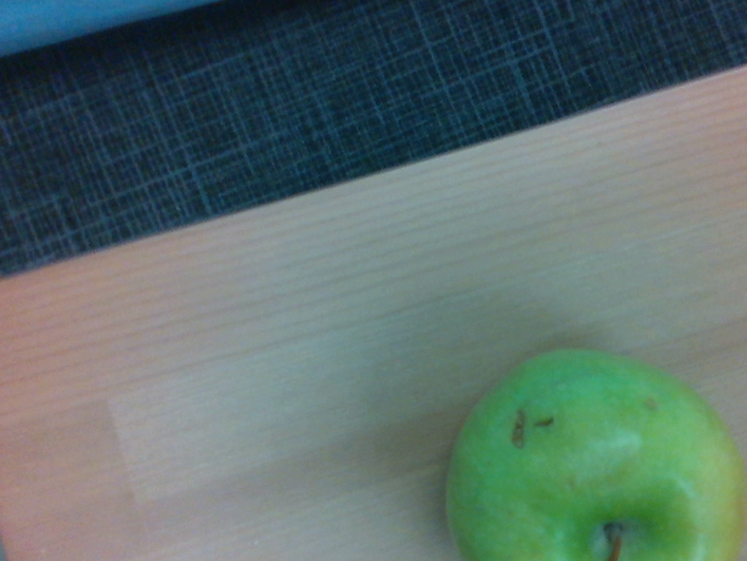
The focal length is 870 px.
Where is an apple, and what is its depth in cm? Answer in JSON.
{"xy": [595, 502], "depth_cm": 17.2}
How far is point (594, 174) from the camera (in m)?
0.216
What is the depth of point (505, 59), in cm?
64.4
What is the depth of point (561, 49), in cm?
64.9
